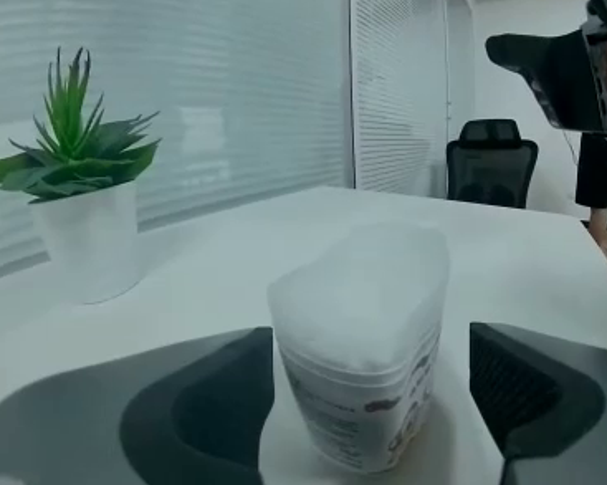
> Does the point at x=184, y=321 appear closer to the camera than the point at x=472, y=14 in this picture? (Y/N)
Y
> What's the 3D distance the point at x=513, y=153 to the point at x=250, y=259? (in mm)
about 1363 millimetres
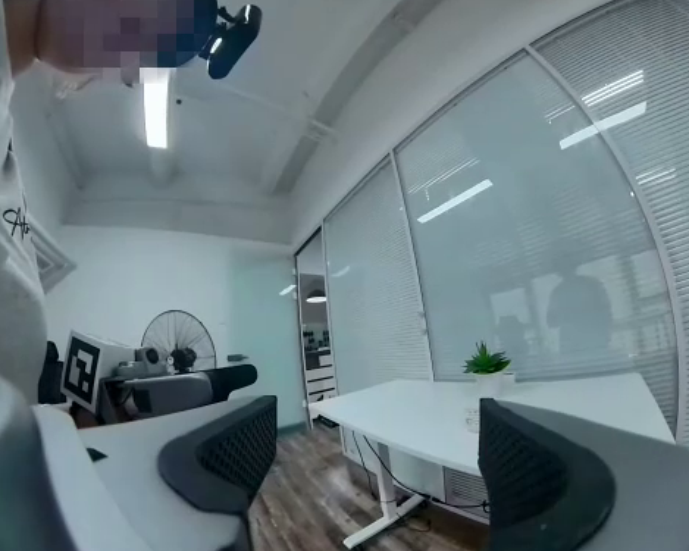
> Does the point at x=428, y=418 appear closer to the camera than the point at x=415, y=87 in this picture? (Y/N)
Y
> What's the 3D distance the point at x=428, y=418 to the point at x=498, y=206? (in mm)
about 916 millimetres
